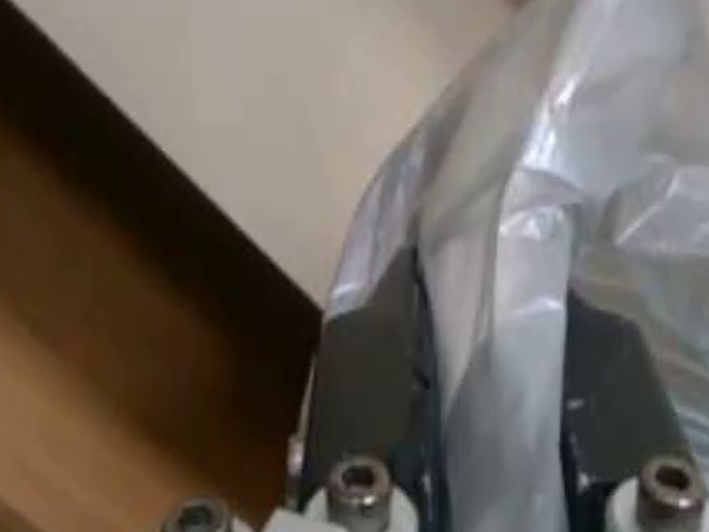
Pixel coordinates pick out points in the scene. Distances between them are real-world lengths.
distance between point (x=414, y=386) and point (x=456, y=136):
5 centimeters
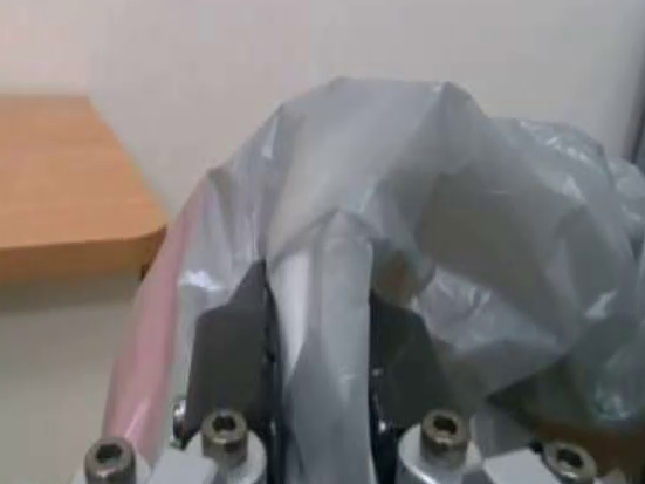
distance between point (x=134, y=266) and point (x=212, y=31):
37 centimeters
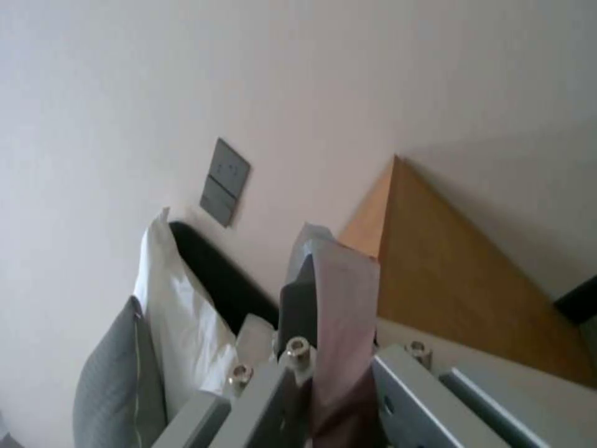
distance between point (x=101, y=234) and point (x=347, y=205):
87 centimeters
